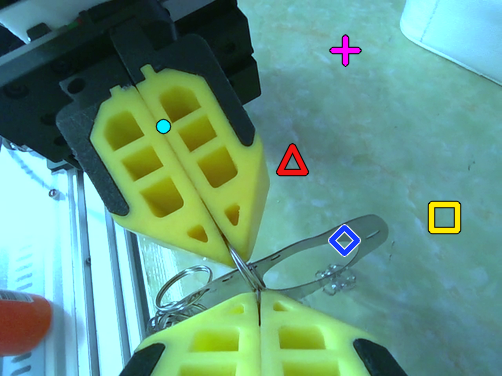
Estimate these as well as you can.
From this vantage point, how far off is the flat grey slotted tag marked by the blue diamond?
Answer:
28.1 centimetres
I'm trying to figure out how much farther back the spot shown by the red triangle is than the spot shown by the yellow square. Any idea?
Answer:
4.8 centimetres
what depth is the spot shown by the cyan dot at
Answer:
9.2 centimetres
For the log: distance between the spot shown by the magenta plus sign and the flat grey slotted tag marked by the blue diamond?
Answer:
24.7 centimetres
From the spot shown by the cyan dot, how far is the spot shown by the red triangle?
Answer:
24.3 centimetres
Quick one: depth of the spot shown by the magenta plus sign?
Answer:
38.4 centimetres
